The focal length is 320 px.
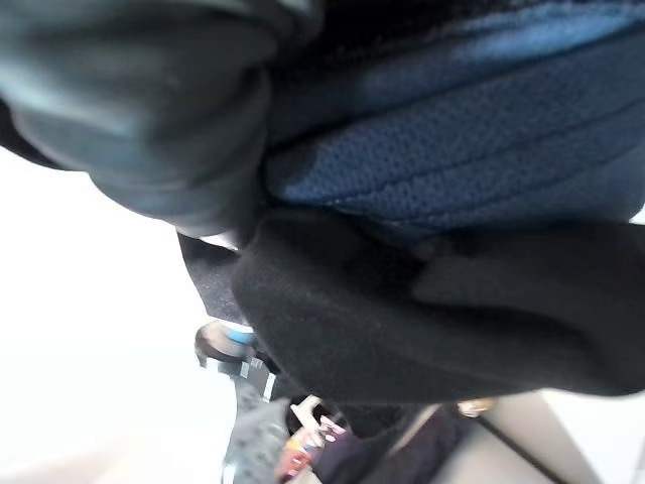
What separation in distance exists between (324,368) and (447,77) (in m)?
0.067

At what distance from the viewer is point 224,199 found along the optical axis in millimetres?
68

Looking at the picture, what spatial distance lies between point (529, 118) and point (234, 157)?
5.8 centimetres

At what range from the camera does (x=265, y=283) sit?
0.071 meters

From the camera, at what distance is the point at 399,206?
0.220 feet

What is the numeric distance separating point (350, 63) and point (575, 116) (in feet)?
0.149

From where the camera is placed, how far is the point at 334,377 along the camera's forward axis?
76mm

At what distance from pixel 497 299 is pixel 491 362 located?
1.3 cm

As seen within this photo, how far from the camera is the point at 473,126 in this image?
6.2 centimetres

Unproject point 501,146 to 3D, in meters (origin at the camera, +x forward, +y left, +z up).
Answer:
(0.064, -0.039, 0.022)

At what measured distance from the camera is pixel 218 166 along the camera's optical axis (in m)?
0.062

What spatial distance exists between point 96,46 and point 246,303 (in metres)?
0.053

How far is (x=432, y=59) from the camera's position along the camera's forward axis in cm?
5.5

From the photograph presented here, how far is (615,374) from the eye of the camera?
6.4 centimetres

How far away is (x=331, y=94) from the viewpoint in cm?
6.2

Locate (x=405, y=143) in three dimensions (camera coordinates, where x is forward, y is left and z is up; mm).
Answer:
(65, -20, 23)

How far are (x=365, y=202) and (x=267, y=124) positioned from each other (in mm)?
26

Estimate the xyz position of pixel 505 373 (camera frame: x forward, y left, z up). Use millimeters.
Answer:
(67, -41, -24)
